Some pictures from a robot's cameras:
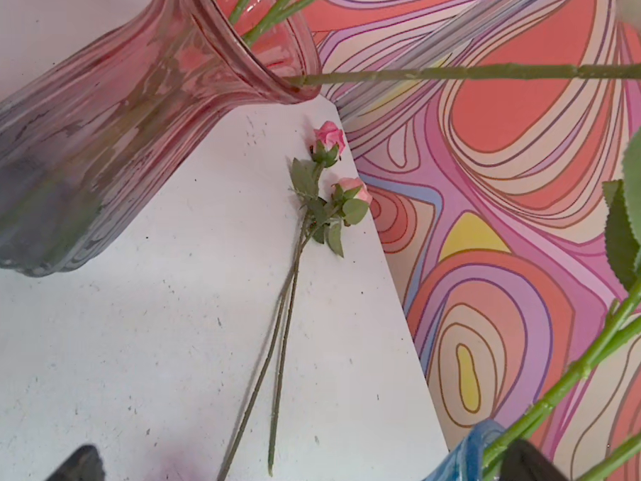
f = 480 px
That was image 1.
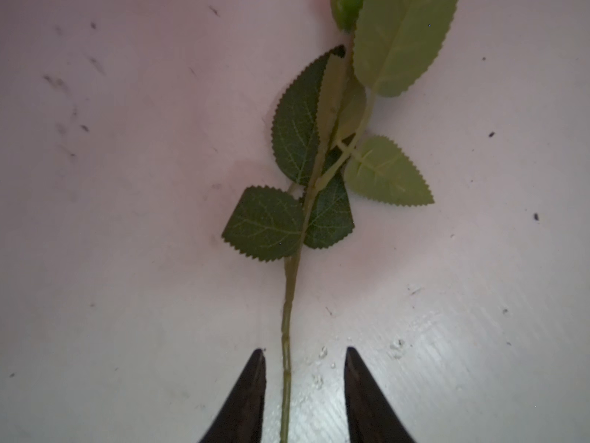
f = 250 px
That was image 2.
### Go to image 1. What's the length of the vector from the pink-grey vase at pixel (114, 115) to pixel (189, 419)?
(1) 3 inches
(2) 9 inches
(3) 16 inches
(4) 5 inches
2

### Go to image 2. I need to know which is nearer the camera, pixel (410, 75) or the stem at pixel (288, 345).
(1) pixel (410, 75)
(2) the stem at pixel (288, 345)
1

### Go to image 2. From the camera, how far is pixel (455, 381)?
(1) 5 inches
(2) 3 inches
1

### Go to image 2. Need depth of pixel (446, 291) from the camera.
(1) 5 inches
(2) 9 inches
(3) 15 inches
1

